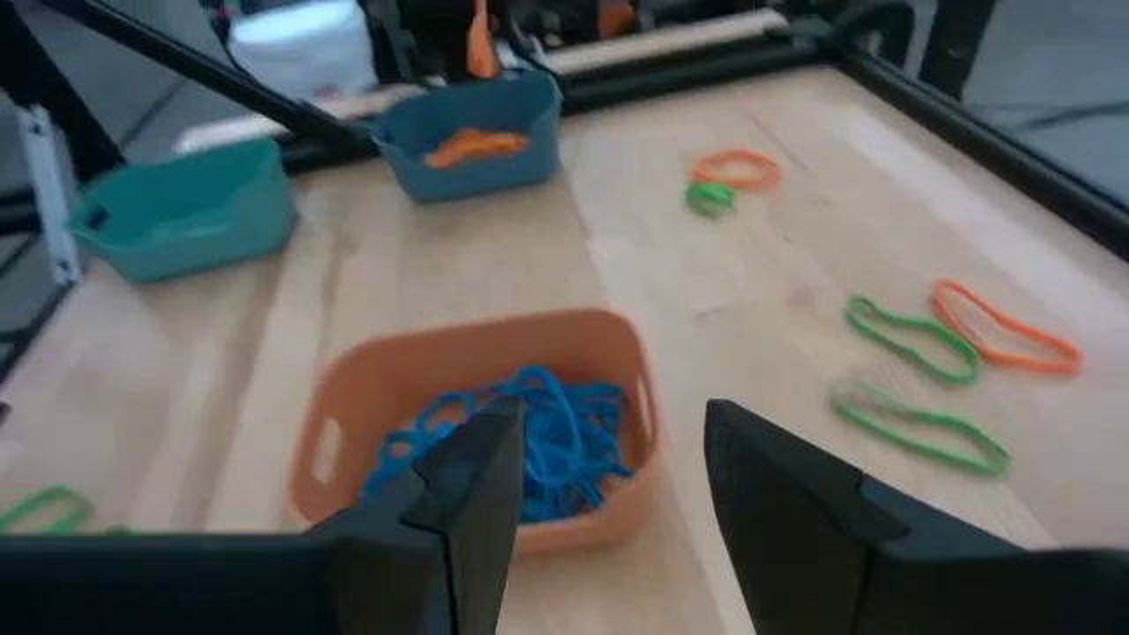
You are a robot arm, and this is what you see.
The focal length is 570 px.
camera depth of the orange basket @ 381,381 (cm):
29.5
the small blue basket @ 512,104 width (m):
0.140
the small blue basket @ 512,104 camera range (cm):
53.0
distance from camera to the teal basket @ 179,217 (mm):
511
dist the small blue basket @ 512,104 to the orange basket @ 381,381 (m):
0.333
